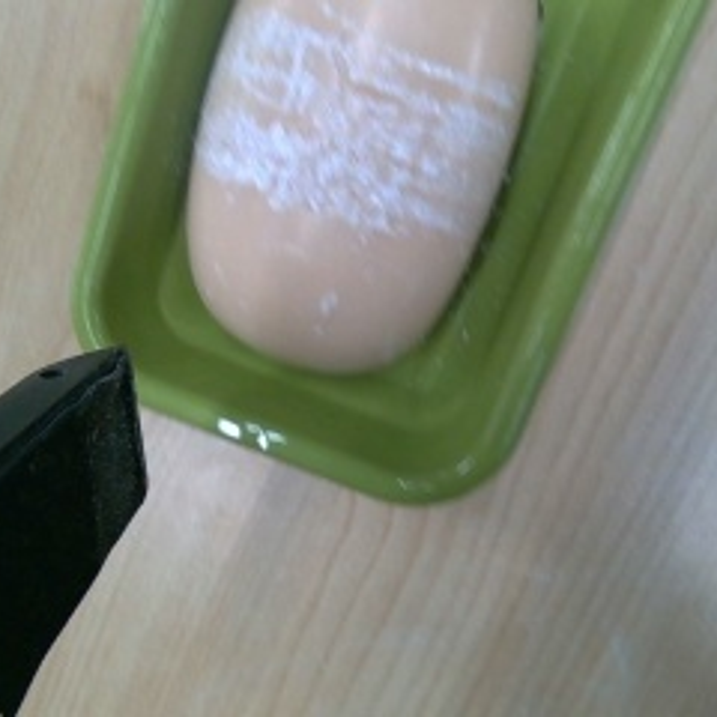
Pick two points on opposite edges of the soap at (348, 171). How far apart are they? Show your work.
Real span ≈ 5.6 cm
Edge pixels: (195, 143), (495, 198)
Span in pixels = √((495 - 195)² + (198 - 143)²) = 305 px
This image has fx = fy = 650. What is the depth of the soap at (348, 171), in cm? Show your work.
Distance = focal length · real span / span in pixels = 650 · 5.6 / 305 = 11.9 cm
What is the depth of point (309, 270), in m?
0.117
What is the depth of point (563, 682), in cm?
16.8
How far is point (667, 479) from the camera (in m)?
0.155
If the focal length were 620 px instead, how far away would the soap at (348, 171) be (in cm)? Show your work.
Distance = focal length · real span / span in pixels = 620 · 5.6 / 305 = 11.4 cm
